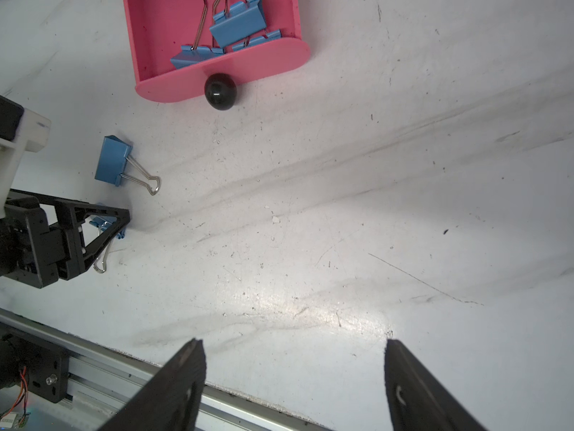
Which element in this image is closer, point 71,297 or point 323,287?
point 323,287

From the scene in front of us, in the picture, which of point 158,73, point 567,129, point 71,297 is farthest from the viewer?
point 71,297

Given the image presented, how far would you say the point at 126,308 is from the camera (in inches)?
12.01

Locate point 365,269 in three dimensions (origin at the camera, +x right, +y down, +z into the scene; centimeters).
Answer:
(7.3, 4.7, 22.2)

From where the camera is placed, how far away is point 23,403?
34.9cm

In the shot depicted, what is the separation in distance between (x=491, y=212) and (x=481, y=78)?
0.103 meters

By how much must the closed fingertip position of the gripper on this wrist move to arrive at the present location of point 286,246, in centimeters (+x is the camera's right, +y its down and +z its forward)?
(-0.4, -2.2, 14.9)

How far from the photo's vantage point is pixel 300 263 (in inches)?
9.46

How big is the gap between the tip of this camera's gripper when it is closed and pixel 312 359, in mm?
167

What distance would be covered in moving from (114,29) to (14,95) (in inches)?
7.50

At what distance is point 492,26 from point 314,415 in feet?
1.183

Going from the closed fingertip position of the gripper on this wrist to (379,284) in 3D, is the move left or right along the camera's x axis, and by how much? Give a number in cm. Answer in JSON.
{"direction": "right", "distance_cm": 8.1}

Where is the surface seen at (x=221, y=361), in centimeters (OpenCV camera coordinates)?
(-7.1, 14.9, 26.8)

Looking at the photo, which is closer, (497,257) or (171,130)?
(497,257)

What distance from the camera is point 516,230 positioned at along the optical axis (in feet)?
0.617

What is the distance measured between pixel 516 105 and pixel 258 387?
13.27 inches

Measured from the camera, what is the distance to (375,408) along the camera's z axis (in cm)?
22.2

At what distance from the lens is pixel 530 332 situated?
0.186 metres

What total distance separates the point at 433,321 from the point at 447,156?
0.439 ft

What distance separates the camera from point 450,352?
20.3 centimetres

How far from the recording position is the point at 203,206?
270 millimetres

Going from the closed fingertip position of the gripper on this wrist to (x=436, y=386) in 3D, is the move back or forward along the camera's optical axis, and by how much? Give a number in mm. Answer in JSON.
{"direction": "back", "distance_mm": 26}

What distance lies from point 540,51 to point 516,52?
1.6cm

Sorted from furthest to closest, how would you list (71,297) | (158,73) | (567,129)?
(71,297)
(158,73)
(567,129)

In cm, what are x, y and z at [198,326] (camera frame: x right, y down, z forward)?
(-9.9, 11.6, 27.6)

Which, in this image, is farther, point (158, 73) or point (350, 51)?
point (158, 73)

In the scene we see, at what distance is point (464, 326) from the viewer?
199 millimetres
